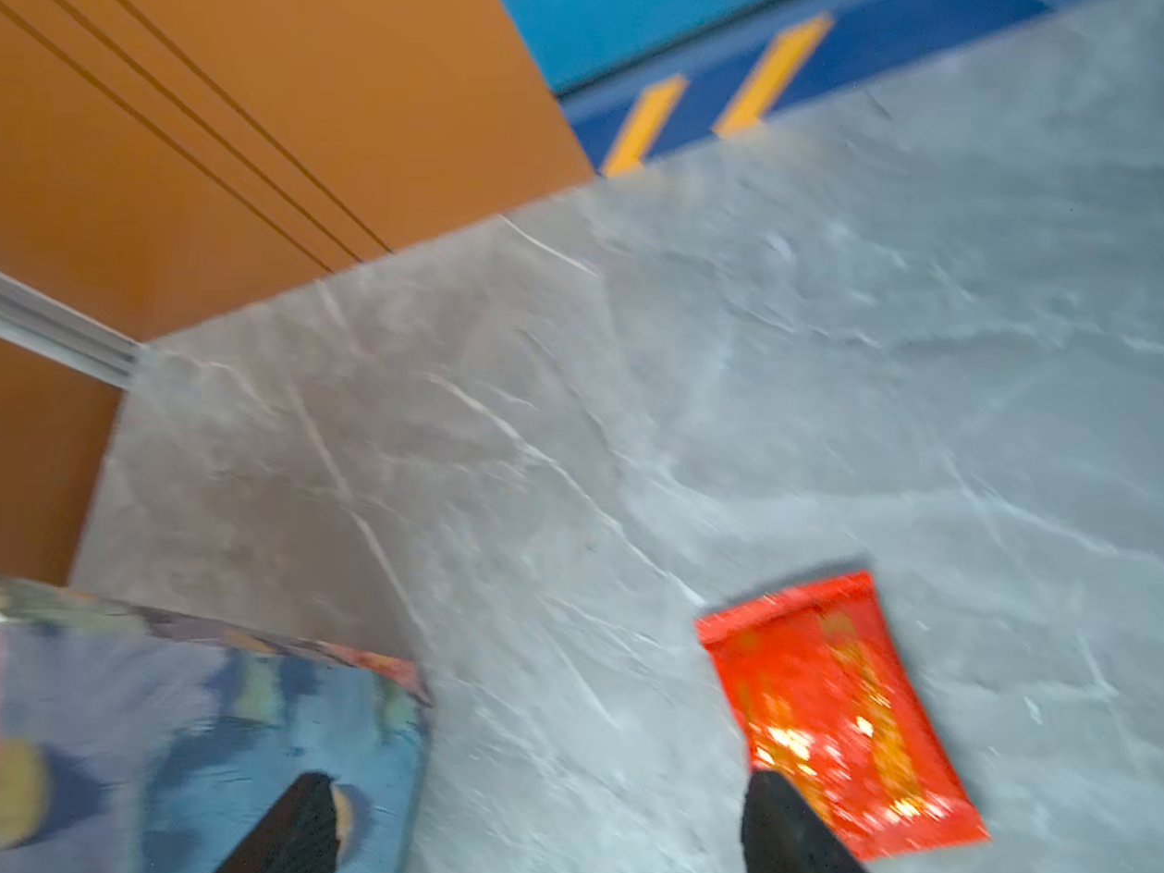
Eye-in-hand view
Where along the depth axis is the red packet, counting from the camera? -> It's about 27.2cm away.
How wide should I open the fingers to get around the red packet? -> Close to 7.2cm.
